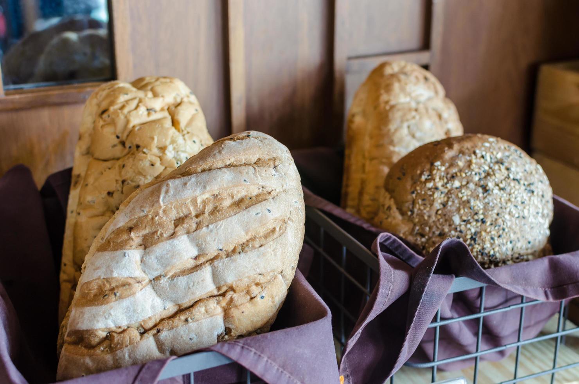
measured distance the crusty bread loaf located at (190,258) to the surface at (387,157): 35 cm
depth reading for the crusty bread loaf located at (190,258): 71 cm
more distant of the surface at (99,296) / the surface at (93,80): the surface at (93,80)
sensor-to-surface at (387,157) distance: 99 cm
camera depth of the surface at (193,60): 106 cm
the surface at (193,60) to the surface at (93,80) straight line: 12 cm
